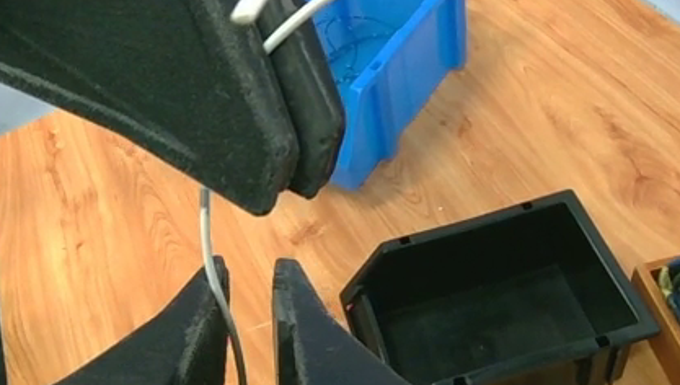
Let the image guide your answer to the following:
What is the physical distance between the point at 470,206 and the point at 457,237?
111 millimetres

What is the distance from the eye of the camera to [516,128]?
0.660m

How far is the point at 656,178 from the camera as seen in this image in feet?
1.968

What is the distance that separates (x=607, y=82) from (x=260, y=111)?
0.648 m

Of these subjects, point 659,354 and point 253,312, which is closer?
point 659,354

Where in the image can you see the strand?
(235, 351)

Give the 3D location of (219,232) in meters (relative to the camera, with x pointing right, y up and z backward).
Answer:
(-0.112, -0.037, -0.639)

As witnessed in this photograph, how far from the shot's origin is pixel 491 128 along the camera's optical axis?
665 mm

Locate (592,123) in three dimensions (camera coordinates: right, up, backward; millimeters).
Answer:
(226, 63, -649)

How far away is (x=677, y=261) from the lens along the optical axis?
18.70 inches

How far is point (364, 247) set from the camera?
603mm

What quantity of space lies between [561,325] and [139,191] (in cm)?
40.8

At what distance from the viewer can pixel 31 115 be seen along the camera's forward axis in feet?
2.798

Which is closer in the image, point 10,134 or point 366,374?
point 366,374

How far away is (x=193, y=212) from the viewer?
0.660 meters

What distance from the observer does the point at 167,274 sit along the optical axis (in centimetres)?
61.8

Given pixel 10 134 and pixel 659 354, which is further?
pixel 10 134

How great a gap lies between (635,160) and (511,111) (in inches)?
4.65
